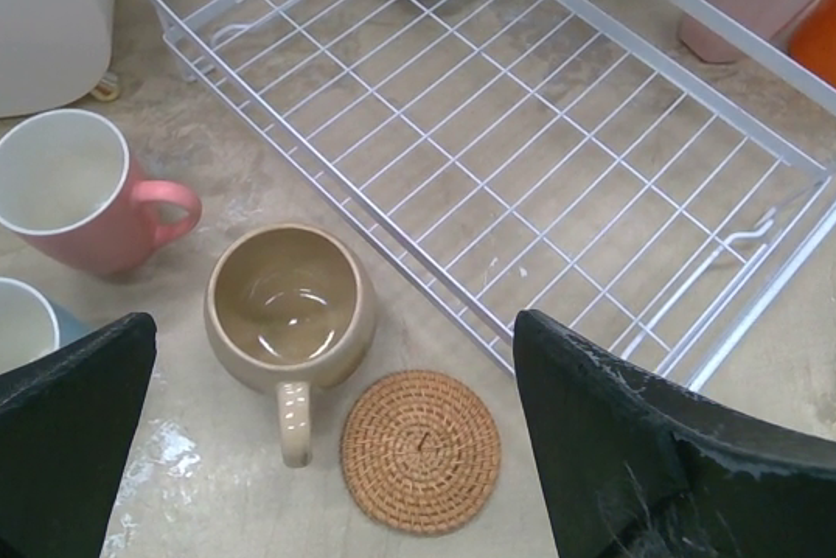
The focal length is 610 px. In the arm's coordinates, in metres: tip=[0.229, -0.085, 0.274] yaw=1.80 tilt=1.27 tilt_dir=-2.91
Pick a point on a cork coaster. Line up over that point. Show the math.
Cork coaster: pixel (418, 435)
Spot straight below the gripper: (349, 437)
Error right in the image ≈ 0.044 m
Error up in the image ≈ 0.001 m
Image right, in the arm's axes = (cos(yaw), sin(yaw)) = (cos(1.80), sin(1.80)) = (-0.227, 0.974)
Image up, in the arm's axes = (-sin(yaw), cos(yaw)) = (-0.974, -0.227)
Move = error right × image right + error up × image up = 0.044 × (-0.227, 0.974) + 0.001 × (-0.974, -0.227) = (-0.011, 0.043) m
Goal = tip + move = (0.229, -0.085) + (-0.011, 0.043) = (0.218, -0.042) m
Length of the move = √((-0.011)² + 0.043²) = 0.044 m
Lined up to begin with (within 0.02 m)? 0.044 ≥ 0.02, so no
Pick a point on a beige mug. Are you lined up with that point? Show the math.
Beige mug: pixel (291, 296)
Spot straight below the gripper: (349, 437)
Error right in the image ≈ -0.038 m
Error up in the image ≈ 0.084 m
Image right, in the arm's axes = (cos(yaw), sin(yaw)) = (cos(1.80), sin(1.80)) = (-0.227, 0.974)
Image up, in the arm's axes = (-sin(yaw), cos(yaw)) = (-0.974, -0.227)
Move = error right × image right + error up × image up = -0.038 × (-0.227, 0.974) + 0.084 × (-0.974, -0.227) = (-0.073, -0.056) m
Goal = tip + move = (0.229, -0.085) + (-0.073, -0.056) = (0.156, -0.141) m
Length of the move = √((-0.073)² + (-0.056)²) = 0.092 m
Lined up (within 0.02 m)? 0.092 ≥ 0.02, so no
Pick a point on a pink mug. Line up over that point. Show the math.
Pink mug: pixel (67, 185)
Spot straight below the gripper: (349, 437)
Error right in the image ≈ -0.183 m
Error up in the image ≈ 0.147 m
Image right, in the arm's axes = (cos(yaw), sin(yaw)) = (cos(1.80), sin(1.80)) = (-0.227, 0.974)
Image up, in the arm's axes = (-sin(yaw), cos(yaw)) = (-0.974, -0.227)
Move = error right × image right + error up × image up = -0.183 × (-0.227, 0.974) + 0.147 × (-0.974, -0.227) = (-0.102, -0.212) m
Goal = tip + move = (0.229, -0.085) + (-0.102, -0.212) = (0.127, -0.297) m
Length of the move = √((-0.102)² + (-0.212)²) = 0.235 m
Lined up to begin with (within 0.02 m)? 0.235 ≥ 0.02, so no
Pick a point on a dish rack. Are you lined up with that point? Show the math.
Dish rack: pixel (530, 159)
Spot straight below the gripper: (349, 437)
Error right in the image ≈ 0.138 m
Error up in the image ≈ 0.204 m
Image right, in the arm's axes = (cos(yaw), sin(yaw)) = (cos(1.80), sin(1.80)) = (-0.227, 0.974)
Image up, in the arm's axes = (-sin(yaw), cos(yaw)) = (-0.974, -0.227)
Move = error right × image right + error up × image up = 0.138 × (-0.227, 0.974) + 0.204 × (-0.974, -0.227) = (-0.230, 0.088) m
Goal = tip + move = (0.229, -0.085) + (-0.230, 0.088) = (-0.001, 0.003) m
Length of the move = √((-0.230)² + 0.088²) = 0.246 m
Lined up (within 0.02 m)? 0.246 ≥ 0.02, so no
